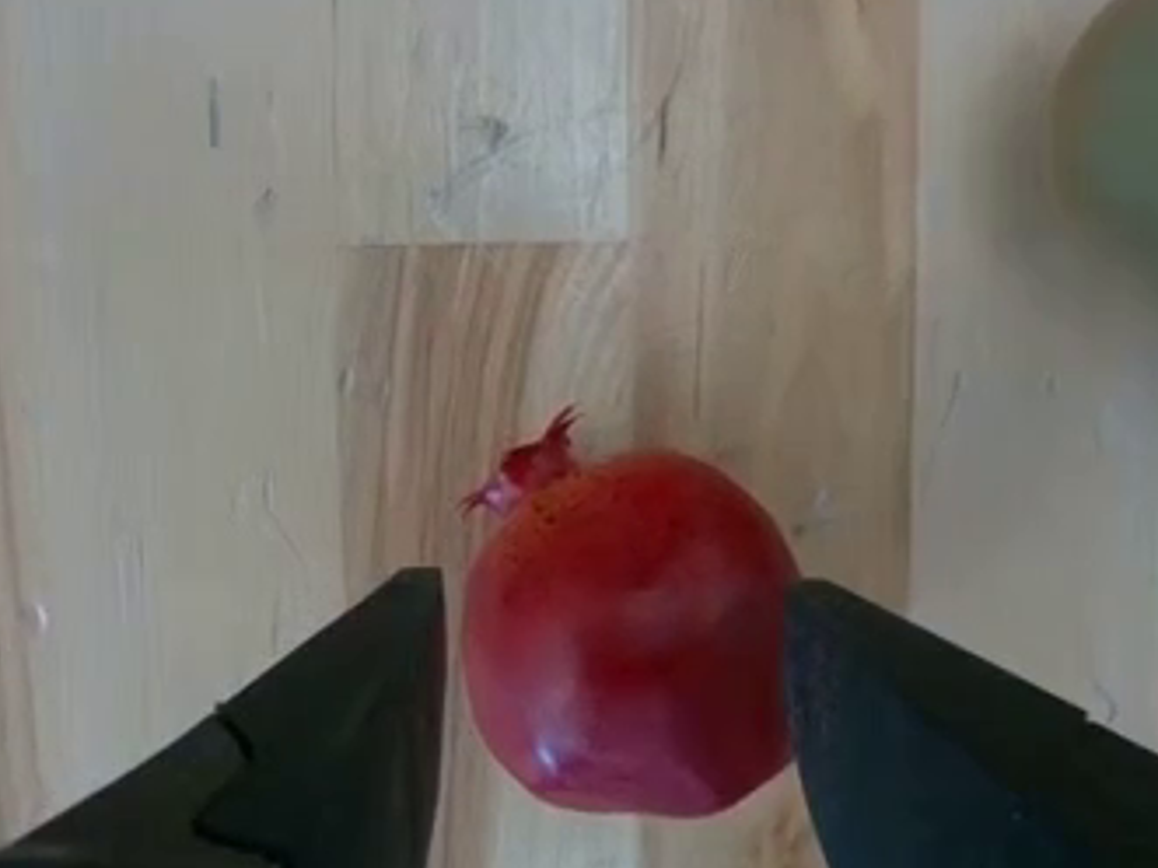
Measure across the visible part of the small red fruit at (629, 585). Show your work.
True span ≈ 4.4 cm
Opposite edges: (621, 812), (635, 452)
Span in pixels = √((635 - 621)² + (812 - 452)²) = 360 px
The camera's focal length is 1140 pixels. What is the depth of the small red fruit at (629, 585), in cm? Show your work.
Distance = focal length × true span / span in pixels = 1140 × 4.4 / 360 = 13.9 cm
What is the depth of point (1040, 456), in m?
0.173
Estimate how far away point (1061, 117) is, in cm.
14.8
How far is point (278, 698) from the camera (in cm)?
7.8
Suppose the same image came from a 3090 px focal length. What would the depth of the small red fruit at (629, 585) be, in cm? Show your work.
Distance = focal length × true span / span in pixels = 3090 × 4.4 / 360 = 37.8 cm
